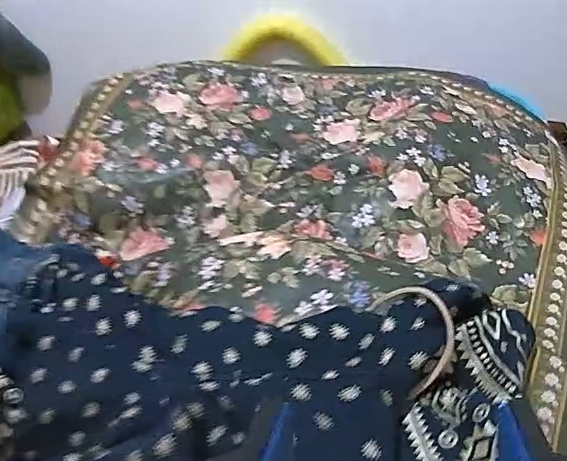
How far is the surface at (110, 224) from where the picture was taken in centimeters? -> Estimated at 67.5 cm.
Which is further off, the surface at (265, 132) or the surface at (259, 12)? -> The surface at (259, 12) is farther.
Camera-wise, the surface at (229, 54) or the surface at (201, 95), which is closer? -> It looks like the surface at (201, 95) is nearer.
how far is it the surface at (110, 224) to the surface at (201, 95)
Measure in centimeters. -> Around 24.0 cm, point to point.
